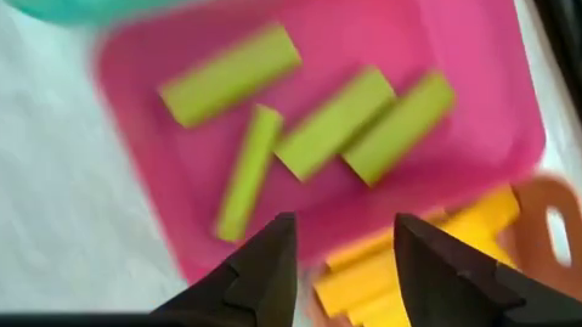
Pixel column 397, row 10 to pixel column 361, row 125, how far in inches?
3.0 in.

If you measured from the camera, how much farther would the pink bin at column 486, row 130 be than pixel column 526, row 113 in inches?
1.3 in.

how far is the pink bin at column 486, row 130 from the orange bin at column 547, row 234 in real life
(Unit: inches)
3.0 in.

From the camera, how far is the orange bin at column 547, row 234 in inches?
9.3 in.

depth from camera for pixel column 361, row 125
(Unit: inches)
9.0 in.

